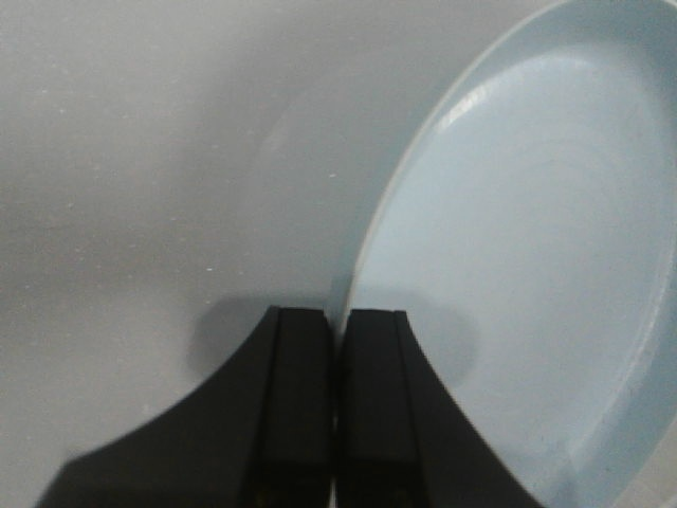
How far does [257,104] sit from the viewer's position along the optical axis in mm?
152

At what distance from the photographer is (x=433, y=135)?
0.14 metres

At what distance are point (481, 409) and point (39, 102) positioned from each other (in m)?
0.17

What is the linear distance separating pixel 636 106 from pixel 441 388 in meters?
0.14

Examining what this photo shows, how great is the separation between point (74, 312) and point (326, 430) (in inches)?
3.88

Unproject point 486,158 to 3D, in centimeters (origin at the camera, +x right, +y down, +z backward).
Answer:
(4.3, -2.1, -15.1)

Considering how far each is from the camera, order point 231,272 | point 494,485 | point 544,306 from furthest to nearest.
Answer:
1. point 544,306
2. point 231,272
3. point 494,485

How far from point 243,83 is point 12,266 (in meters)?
0.08

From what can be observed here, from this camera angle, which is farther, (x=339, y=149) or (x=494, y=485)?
(x=339, y=149)

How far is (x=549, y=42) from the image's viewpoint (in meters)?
0.14

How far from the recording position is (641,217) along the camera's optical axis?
0.20 meters

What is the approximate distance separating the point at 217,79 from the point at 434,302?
9.1 centimetres

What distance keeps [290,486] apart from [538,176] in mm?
126

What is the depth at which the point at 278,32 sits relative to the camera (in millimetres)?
151

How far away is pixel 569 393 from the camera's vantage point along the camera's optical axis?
204 millimetres

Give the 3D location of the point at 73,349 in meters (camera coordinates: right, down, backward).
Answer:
(-0.074, 0.033, -0.147)

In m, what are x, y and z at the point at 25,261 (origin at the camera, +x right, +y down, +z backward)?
(-0.083, 0.008, -0.138)

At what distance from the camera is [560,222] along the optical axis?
0.17m

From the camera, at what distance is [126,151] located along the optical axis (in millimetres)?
142

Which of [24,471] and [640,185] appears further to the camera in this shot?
[640,185]

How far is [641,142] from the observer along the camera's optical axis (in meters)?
0.18

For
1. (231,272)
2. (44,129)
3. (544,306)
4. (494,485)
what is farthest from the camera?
(544,306)

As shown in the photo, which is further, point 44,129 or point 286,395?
point 44,129
